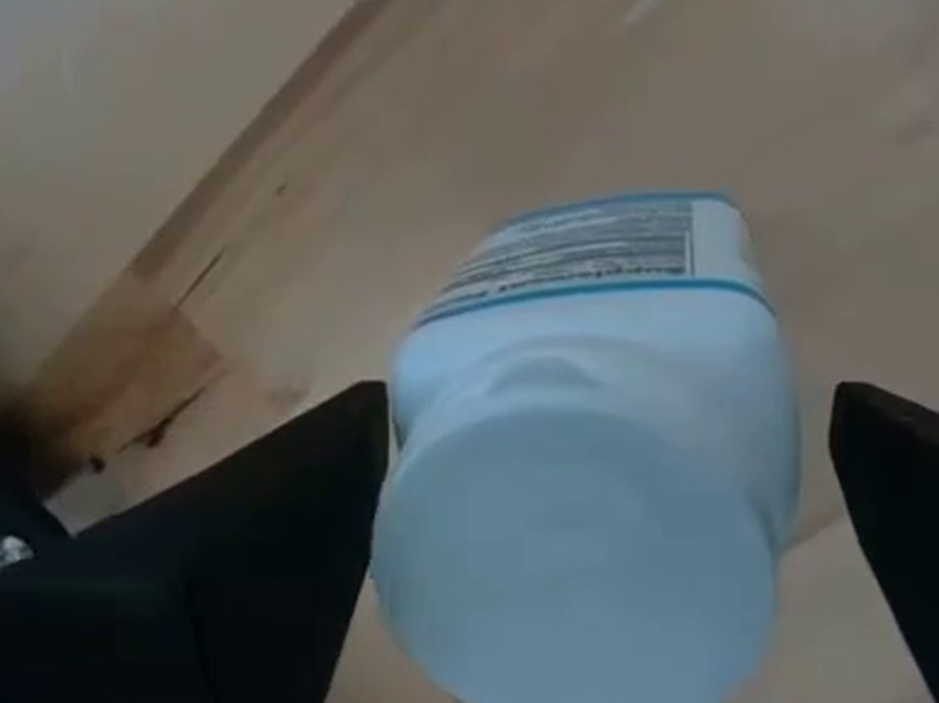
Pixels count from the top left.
gripper lateral delta to the white bottle located at [585, 516] = Left: 0.6 centimeters.
